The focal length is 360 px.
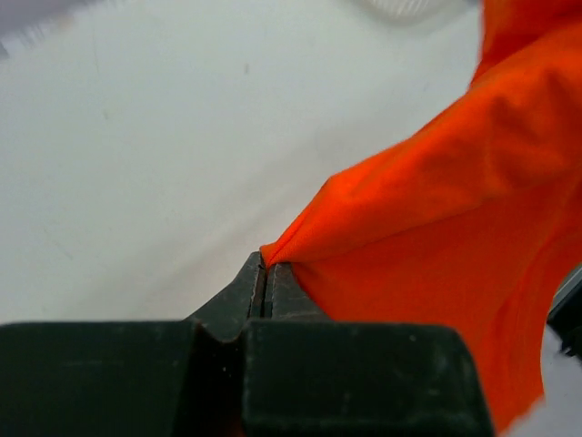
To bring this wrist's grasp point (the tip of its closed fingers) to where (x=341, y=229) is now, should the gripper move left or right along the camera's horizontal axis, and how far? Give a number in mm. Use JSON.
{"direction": "right", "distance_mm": 26}

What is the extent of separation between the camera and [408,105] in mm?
523

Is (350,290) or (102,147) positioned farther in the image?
(102,147)

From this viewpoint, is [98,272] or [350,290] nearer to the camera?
[350,290]

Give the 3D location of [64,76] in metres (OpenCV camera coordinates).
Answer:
(-0.317, -0.210, 0.508)

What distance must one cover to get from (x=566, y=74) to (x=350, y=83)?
41.7cm

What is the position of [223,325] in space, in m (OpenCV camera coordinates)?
(-0.013, 0.022, 0.076)

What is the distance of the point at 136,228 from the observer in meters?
0.44

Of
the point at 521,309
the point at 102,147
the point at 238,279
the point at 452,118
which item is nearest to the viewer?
the point at 238,279

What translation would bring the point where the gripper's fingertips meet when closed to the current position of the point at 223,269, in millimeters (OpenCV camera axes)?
(-68, 40, 281)

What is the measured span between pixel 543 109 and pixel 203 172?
1.277 ft

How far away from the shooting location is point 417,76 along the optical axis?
540 mm

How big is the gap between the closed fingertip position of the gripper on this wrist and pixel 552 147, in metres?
0.13

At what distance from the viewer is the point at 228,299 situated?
0.09 metres

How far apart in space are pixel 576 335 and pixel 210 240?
448 mm

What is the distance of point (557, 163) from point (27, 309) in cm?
49.7

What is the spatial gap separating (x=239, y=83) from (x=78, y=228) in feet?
0.96

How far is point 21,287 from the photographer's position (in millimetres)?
410

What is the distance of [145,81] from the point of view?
512mm

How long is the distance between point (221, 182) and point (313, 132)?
0.15m

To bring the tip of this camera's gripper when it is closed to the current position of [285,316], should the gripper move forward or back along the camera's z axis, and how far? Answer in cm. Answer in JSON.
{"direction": "back", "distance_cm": 6.7}

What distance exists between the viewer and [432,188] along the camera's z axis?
0.14 meters

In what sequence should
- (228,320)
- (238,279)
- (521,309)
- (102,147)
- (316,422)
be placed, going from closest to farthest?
(316,422)
(228,320)
(238,279)
(521,309)
(102,147)

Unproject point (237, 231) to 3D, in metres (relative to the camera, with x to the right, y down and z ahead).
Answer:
(-0.058, 0.012, 0.446)

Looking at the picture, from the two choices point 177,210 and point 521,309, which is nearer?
point 521,309

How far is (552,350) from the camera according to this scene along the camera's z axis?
41.6 centimetres

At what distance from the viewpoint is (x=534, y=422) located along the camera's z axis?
0.39 meters
